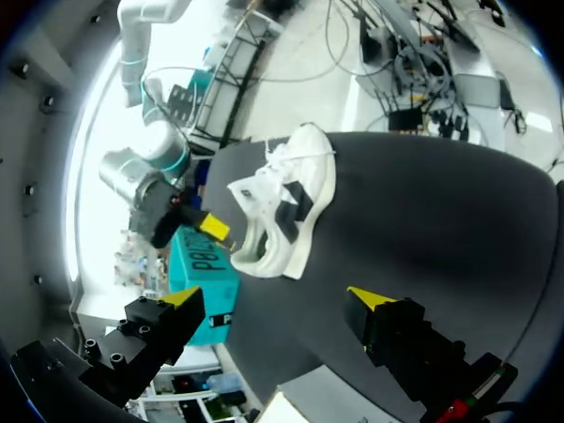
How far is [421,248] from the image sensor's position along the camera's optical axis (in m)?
0.20

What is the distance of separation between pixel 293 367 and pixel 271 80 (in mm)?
2945

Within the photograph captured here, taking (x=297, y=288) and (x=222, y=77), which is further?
(x=222, y=77)

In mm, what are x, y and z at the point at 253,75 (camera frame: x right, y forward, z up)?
(-474, 2877, 2403)

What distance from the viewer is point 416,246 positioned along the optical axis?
204 millimetres

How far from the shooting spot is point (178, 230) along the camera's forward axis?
28.54 inches

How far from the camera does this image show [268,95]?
2298mm

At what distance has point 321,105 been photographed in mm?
1496

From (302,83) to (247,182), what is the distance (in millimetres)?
1969

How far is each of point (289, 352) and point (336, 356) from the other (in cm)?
12.3

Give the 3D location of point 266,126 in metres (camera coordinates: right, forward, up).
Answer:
(-0.171, 2.187, 1.009)

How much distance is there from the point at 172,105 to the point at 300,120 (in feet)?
6.01

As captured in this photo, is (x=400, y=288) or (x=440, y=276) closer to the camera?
(x=440, y=276)

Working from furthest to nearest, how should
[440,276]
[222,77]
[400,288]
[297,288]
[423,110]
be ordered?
[222,77] > [423,110] > [297,288] > [400,288] > [440,276]

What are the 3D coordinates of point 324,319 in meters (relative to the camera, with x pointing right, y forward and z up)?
(0.072, 0.294, -0.181)

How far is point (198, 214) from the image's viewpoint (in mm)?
318

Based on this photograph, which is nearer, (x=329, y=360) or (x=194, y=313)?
(x=194, y=313)

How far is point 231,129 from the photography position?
3.09 m

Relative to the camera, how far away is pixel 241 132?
274.3cm

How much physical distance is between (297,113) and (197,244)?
5.233 ft

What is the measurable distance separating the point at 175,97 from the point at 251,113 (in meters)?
1.14

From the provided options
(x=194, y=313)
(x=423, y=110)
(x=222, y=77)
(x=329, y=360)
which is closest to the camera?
(x=194, y=313)

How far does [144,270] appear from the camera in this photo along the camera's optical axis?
2.75 metres
